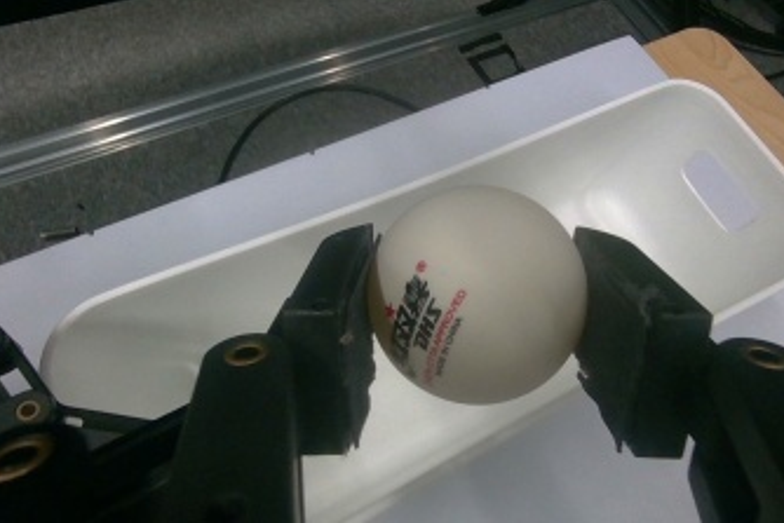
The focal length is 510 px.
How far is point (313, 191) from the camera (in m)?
0.296
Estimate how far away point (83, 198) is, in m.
1.003
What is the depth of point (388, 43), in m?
1.209
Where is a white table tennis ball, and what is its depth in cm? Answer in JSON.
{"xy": [480, 284], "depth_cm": 8.1}
